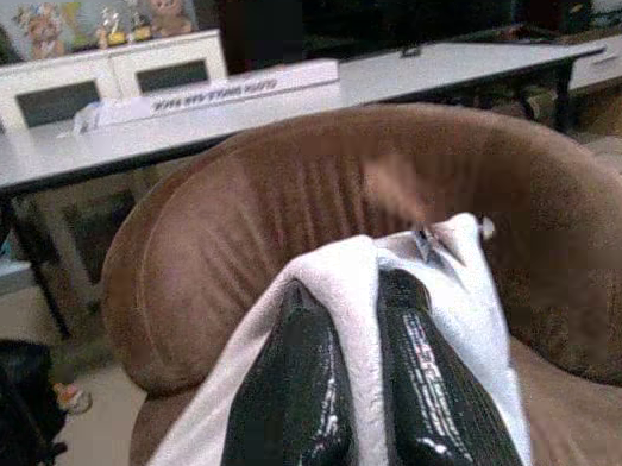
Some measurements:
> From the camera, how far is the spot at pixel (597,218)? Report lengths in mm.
694mm.
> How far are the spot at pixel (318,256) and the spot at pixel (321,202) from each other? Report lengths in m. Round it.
0.81m.
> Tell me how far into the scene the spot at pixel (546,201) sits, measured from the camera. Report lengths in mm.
746mm.
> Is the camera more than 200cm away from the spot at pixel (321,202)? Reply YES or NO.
NO.
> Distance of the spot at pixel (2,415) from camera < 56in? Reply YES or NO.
YES.
